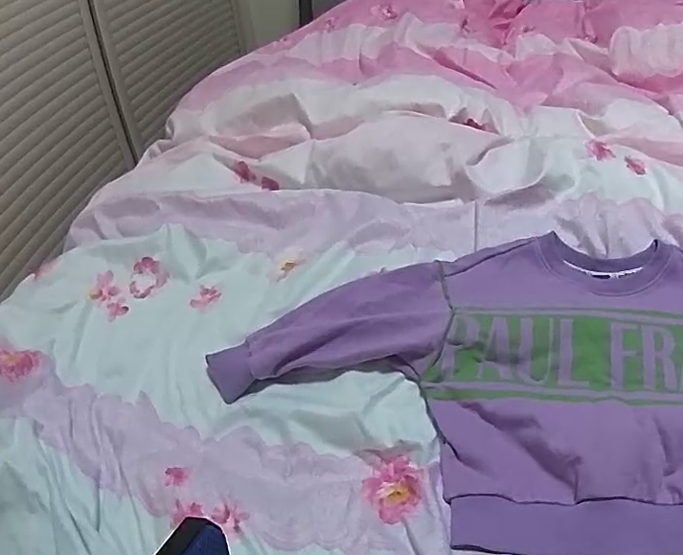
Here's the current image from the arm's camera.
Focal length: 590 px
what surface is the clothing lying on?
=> A bed with floral bedding
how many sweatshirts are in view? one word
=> One
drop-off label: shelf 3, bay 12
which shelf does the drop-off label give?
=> The drop-off label gives shelf 3.
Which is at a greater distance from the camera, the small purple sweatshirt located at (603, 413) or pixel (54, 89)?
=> Pixel (54, 89)
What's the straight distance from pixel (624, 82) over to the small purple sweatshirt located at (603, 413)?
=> Approximately 31.1 inches
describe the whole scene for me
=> A purple sweatshirt with a green printed band is laid out on a rumpled floral bedspread, with its right side cut off by the frame. The bedding is pink, white, lilac and pale mint, with pink flowers. Beige slatted doors or panels stand at the upper left, and a dark object pokes in at the bottom edge.
